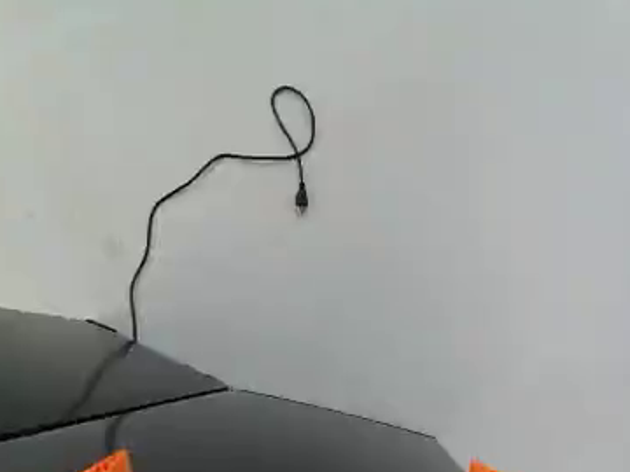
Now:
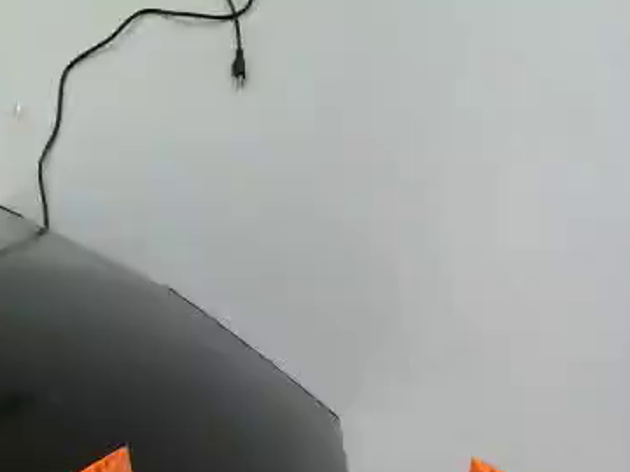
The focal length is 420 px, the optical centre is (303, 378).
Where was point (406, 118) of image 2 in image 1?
[456, 233]
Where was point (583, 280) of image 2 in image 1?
out of view
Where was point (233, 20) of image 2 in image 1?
[296, 159]
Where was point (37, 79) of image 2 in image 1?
[128, 215]
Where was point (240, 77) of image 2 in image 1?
[303, 206]
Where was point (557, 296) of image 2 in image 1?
[617, 392]
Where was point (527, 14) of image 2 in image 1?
[567, 135]
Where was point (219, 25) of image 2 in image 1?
[284, 164]
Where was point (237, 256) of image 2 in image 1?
[301, 360]
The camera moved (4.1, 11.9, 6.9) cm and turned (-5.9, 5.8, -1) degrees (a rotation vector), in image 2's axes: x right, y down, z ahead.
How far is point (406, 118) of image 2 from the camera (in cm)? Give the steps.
Match in image 1: (456, 233)
Lens distortion: small
With the camera's turn undone = (456, 233) rotated by (5.9, -5.8, 1) degrees = (417, 191)
Shift in y = 191 − 118 = 73 px
Pixels from centre = 191 − 378 = -187 px
Depth = (focal length × move down − pixels from centre × move ahead) ÷ shift = (420 × 11.9 − (-187) × 6.9) ÷ 73 = (4998 − (-1290.3)) ÷ 73 = 6288.3 ÷ 73 = 86.1 cm
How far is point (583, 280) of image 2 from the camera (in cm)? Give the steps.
Match in image 1: out of view, so can't triangulate
Estimated depth ≈ 87.2 cm
